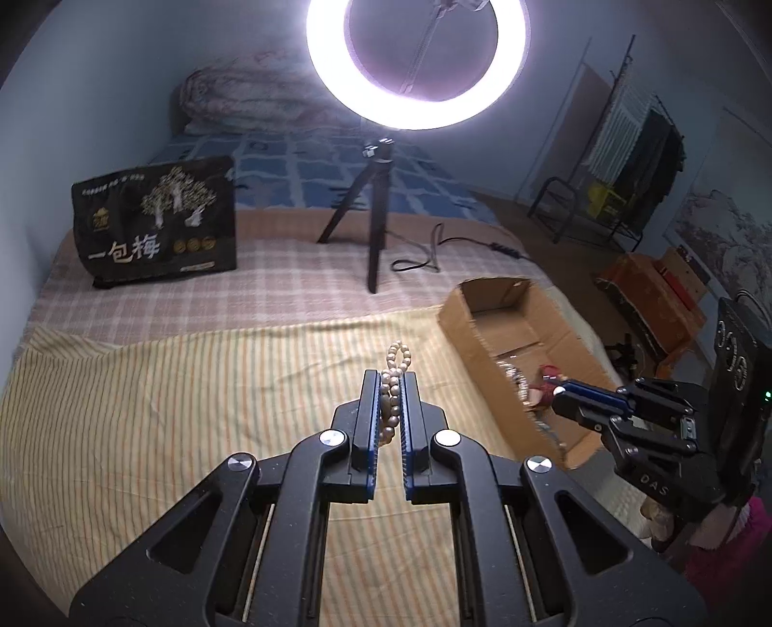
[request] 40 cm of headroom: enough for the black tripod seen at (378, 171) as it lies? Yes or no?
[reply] Yes
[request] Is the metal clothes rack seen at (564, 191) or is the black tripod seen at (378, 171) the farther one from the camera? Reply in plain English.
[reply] The metal clothes rack, I'd say.
